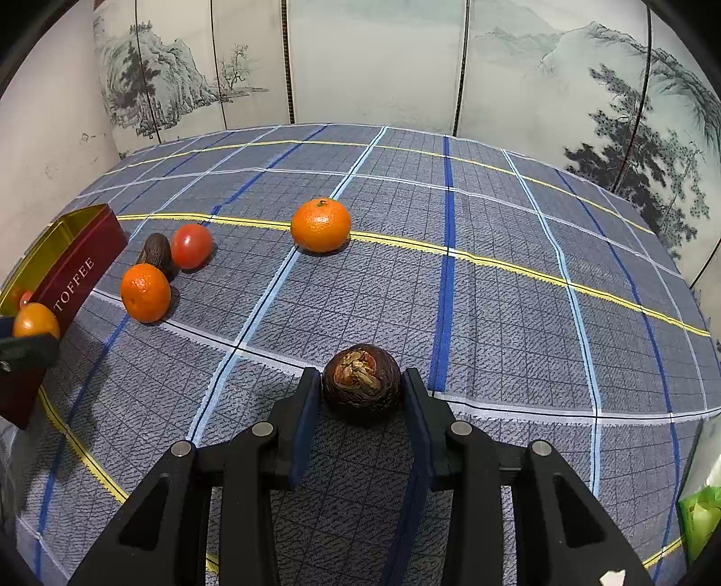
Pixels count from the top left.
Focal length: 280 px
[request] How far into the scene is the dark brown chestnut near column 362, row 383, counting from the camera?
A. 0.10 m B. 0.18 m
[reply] A
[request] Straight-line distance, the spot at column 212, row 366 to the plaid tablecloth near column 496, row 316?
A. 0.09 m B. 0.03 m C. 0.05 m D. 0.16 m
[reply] D
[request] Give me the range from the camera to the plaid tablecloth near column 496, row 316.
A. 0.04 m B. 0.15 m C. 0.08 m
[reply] B
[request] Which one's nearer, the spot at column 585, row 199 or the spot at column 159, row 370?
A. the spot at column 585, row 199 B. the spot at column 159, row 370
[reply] B
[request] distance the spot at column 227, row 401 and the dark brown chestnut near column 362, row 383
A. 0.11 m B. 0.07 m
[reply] B
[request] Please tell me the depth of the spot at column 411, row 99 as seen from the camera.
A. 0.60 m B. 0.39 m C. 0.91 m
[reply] A
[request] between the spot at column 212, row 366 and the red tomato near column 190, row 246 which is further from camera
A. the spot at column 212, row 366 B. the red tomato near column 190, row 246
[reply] B
